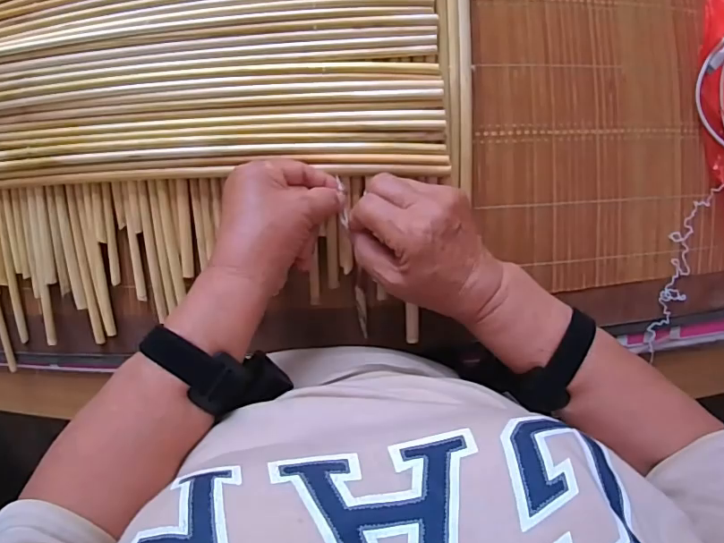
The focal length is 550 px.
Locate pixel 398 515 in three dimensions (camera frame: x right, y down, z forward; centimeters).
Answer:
(1.4, 9.8, 20.5)

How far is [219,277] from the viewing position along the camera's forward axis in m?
0.32

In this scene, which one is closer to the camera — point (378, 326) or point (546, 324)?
point (546, 324)

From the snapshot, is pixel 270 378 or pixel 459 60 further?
pixel 459 60

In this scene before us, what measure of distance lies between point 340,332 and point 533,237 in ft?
0.58

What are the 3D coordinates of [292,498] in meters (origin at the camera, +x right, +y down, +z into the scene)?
(-0.028, 0.092, 0.209)

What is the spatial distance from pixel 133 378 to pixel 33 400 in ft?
0.90

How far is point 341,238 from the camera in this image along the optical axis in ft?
1.39

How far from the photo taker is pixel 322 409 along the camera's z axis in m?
0.29

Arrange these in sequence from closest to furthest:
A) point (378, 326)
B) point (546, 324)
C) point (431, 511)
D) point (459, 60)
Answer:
point (431, 511), point (546, 324), point (459, 60), point (378, 326)

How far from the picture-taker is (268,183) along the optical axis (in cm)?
34.9

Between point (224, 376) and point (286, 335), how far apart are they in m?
0.14

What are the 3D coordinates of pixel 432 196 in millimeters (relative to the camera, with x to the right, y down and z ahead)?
(45, -48, 353)

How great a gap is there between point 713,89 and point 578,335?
0.867 ft

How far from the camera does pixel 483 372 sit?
0.44m

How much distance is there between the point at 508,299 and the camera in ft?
1.19

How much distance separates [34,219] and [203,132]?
178 millimetres

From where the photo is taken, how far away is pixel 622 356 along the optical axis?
0.35 meters

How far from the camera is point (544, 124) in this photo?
1.378 ft

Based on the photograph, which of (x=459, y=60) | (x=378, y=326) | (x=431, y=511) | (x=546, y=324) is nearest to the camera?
(x=431, y=511)

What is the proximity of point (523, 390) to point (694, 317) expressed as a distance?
8.79 inches

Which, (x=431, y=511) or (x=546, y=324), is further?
(x=546, y=324)

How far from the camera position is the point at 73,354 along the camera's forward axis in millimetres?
451
